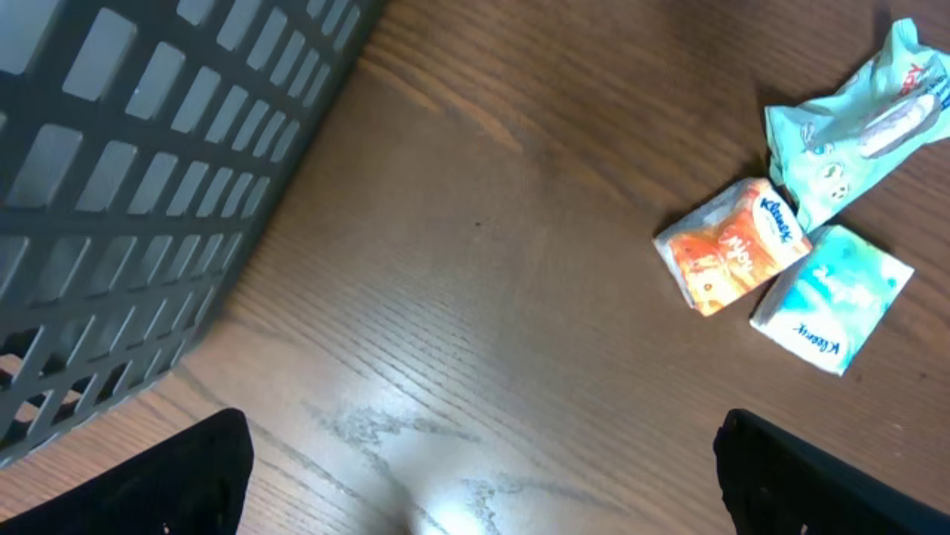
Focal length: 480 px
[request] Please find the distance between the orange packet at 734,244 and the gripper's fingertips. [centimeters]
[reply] Close to 23.3 centimeters.
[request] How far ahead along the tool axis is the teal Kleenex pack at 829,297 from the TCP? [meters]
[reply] 0.167 meters ahead.
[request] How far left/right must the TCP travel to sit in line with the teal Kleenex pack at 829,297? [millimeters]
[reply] Probably 200 millimeters to the right.
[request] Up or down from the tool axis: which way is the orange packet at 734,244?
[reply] Shift down.
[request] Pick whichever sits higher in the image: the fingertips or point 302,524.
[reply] In the image, the fingertips appear higher than point 302,524.
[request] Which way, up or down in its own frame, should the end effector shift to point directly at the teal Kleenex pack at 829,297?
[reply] Move the gripper down.
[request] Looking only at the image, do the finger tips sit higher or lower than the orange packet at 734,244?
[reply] In the image, the finger tips appear lower than the orange packet at 734,244.
